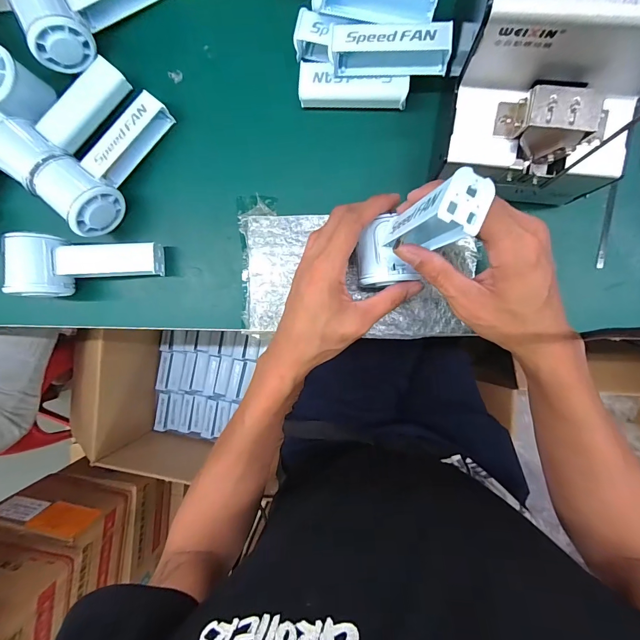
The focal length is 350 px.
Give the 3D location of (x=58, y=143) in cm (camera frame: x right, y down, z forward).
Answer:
(-26.2, -17.7, 34.9)

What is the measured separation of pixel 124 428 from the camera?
2.751ft

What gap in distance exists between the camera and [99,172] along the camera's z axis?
0.342 m

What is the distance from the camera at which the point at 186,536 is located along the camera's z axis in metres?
0.328

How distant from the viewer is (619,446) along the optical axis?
27.9cm

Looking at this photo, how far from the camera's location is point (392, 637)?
18.5cm

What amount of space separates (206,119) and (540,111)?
308 millimetres

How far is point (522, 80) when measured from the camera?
247 mm

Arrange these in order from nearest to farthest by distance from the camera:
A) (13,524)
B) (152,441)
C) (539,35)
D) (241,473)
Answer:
(539,35)
(241,473)
(13,524)
(152,441)

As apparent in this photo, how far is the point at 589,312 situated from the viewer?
330mm

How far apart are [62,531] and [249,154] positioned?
787 millimetres

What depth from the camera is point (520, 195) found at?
0.303 m

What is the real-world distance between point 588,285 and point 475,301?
170 millimetres

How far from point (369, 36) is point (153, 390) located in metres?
0.920

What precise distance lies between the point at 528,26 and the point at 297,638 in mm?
363

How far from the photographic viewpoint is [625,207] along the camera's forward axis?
318 millimetres

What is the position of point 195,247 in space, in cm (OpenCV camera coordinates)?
(-13.4, -7.8, 37.6)

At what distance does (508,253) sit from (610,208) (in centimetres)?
18.9

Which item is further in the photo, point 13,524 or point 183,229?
point 13,524

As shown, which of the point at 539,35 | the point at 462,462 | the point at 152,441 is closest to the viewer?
the point at 539,35

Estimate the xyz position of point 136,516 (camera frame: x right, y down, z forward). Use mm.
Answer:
(-441, 475, 841)

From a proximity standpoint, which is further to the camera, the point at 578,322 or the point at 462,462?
the point at 462,462

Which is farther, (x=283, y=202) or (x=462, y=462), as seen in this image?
(x=462, y=462)
